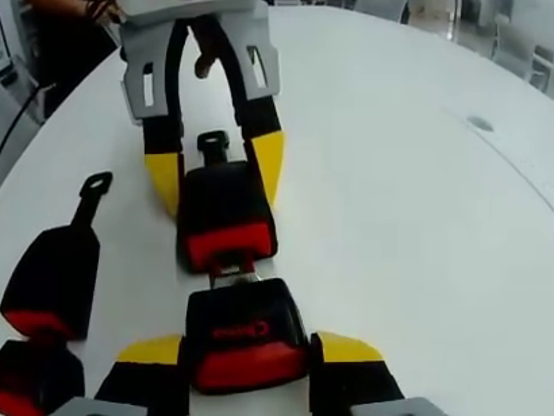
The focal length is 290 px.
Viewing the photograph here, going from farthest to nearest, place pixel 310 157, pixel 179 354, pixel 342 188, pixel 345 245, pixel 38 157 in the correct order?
1. pixel 38 157
2. pixel 310 157
3. pixel 342 188
4. pixel 345 245
5. pixel 179 354

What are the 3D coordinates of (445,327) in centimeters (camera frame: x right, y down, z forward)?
(9.5, 6.4, 12.8)

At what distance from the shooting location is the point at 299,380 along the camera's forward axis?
11.4cm

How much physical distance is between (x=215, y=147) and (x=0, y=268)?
216 mm

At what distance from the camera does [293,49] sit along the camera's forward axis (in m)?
0.532

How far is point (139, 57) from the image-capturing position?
13.4 centimetres

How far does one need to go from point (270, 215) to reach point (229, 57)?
0.096m

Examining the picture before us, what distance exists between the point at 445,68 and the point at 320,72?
34.0 centimetres

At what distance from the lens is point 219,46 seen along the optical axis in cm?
15.1

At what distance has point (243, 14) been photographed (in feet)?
0.448

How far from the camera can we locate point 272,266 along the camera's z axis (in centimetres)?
16.1

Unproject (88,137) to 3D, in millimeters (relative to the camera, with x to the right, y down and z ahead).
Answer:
(-232, -92, 294)

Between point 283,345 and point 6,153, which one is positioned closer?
point 283,345

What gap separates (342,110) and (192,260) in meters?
0.248

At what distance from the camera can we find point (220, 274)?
141 millimetres

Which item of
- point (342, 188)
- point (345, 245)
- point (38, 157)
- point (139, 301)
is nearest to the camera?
point (139, 301)

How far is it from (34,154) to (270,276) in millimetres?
361

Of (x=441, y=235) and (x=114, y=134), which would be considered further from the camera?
(x=114, y=134)

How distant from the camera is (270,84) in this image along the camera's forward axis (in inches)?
6.28

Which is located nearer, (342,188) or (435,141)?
(342,188)

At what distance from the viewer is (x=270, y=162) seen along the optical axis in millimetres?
178

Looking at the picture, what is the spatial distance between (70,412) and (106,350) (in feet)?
0.288

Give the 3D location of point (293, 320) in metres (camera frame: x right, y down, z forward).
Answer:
(0.008, 0.046, 0.111)
